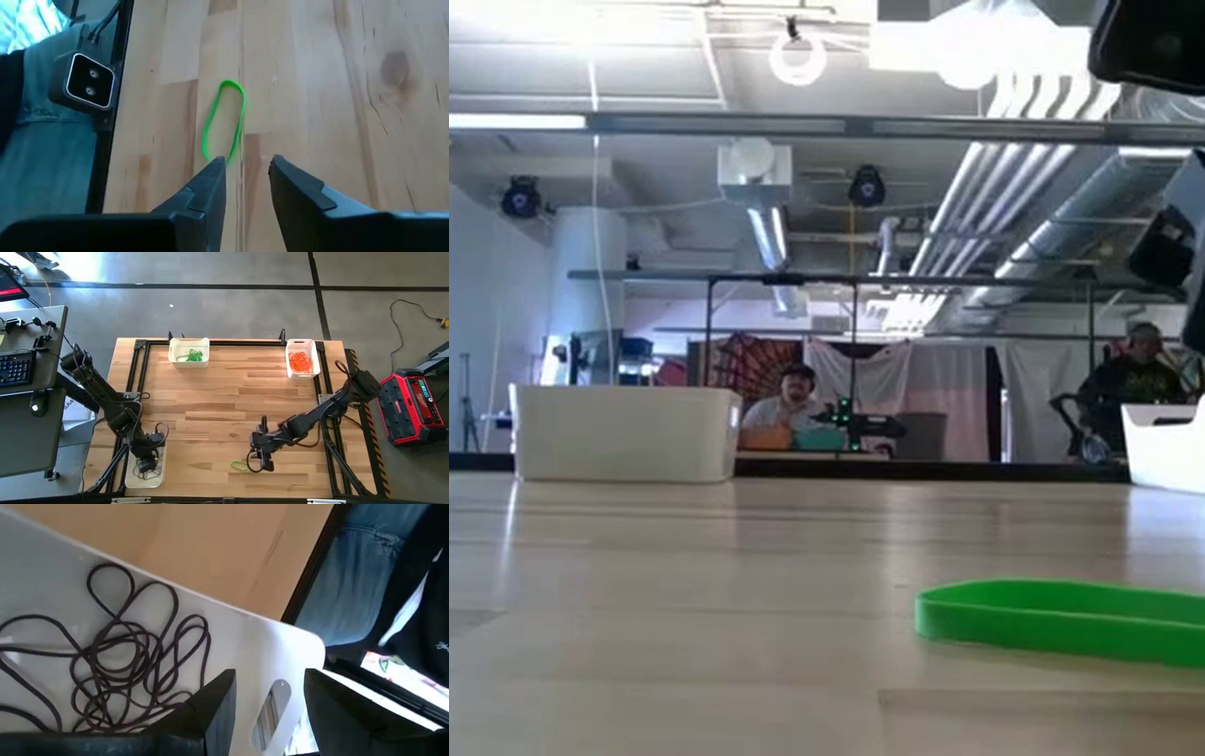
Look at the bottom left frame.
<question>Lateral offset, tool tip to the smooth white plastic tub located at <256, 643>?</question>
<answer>left: 0.005 m</answer>
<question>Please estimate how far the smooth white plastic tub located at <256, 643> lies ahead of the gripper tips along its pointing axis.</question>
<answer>approximately 0.108 m</answer>
